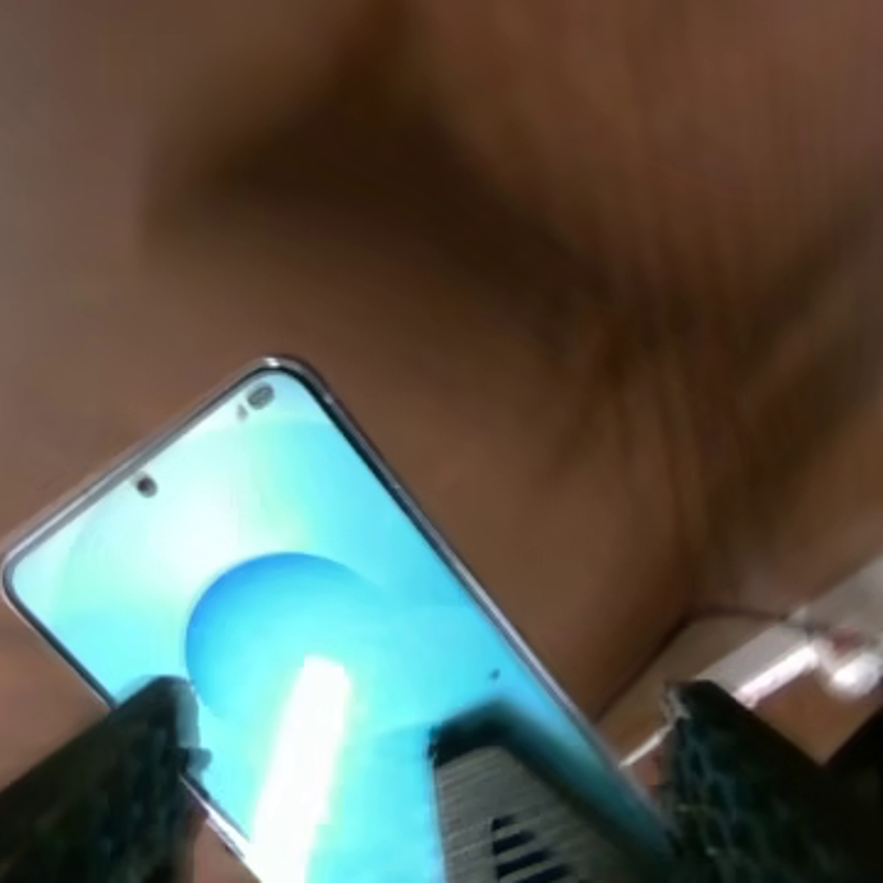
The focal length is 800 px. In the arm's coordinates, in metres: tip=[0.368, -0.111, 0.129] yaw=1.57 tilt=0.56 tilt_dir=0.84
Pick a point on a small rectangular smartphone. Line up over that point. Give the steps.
Small rectangular smartphone: at (244, 567)
Where the gripper would land: (271, 405)
Offset right in the picture ≈ -0.012 m
Offset up in the picture ≈ -0.025 m
Picture right, in the arm's axes = (cos(yaw), sin(yaw)) = (cos(1.57), sin(1.57)) = (0.001, 1.000)
Picture up, in the arm's axes = (-sin(yaw), cos(yaw)) = (-1.000, 0.001)
Move = offset right · picture right + offset up · picture up = -0.012 · (0.001, 1.000) + (-0.025) · (-1.000, 0.001) = (0.025, -0.012) m
Goal = tip + move = (0.368, -0.111) + (0.025, -0.012) = (0.393, -0.123) m
Length of the move = √(0.025² + (-0.012)²) = 0.028 m
Lined up before moving (within 0.02 m)? 0.028 ≥ 0.02, so no
